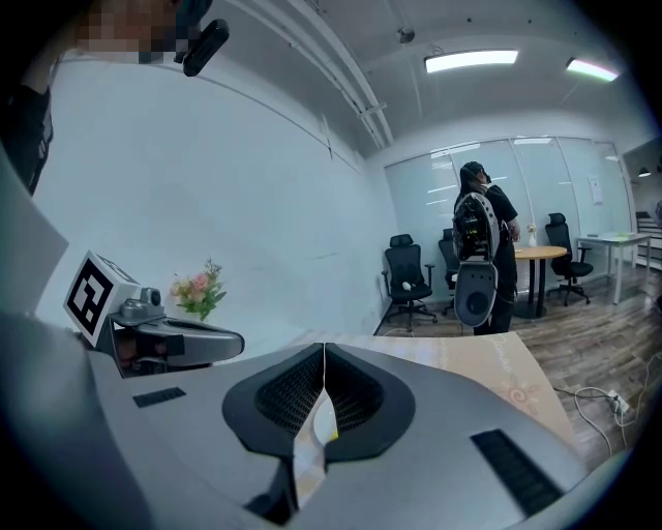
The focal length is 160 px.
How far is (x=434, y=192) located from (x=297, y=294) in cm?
206.1

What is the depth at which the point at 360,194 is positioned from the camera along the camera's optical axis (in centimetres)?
169.0

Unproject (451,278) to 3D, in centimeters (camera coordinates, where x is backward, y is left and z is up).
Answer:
(-148.3, -137.1, -16.8)

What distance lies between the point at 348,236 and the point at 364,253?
0.339 metres

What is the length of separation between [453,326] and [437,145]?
2.213m

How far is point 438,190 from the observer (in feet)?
5.391

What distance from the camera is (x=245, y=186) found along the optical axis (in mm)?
614

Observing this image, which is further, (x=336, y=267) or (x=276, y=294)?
(x=336, y=267)

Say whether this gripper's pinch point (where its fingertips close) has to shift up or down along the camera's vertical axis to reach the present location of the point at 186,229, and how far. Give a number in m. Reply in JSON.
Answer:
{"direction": "up", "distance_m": 0.171}

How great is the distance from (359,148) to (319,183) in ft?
5.127

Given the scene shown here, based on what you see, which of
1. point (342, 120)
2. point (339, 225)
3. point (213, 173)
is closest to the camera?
point (213, 173)

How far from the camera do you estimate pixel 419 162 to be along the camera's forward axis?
1.697 meters

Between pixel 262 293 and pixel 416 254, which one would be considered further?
pixel 416 254

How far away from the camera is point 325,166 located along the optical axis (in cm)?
117.8

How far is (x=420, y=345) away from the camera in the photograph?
38.9cm

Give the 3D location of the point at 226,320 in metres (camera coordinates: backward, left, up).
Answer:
(-0.497, 0.383, -0.209)

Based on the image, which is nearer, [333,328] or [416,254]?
[333,328]

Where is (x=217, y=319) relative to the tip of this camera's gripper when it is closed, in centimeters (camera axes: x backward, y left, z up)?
(-36.6, 39.3, -14.6)

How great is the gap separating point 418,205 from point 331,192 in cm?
132.6

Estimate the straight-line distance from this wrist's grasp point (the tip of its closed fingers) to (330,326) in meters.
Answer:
0.951

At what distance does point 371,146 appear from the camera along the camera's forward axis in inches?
78.29

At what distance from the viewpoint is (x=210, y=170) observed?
0.477 m

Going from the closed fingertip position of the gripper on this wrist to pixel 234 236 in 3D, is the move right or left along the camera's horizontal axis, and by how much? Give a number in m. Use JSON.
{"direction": "left", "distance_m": 0.374}

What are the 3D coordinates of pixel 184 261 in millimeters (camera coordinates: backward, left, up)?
(-403, 475, 9)

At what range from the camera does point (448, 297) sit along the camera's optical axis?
170.9 cm

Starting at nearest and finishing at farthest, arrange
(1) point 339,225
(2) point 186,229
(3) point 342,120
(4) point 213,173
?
(2) point 186,229 → (4) point 213,173 → (1) point 339,225 → (3) point 342,120

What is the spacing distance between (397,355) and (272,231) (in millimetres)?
711
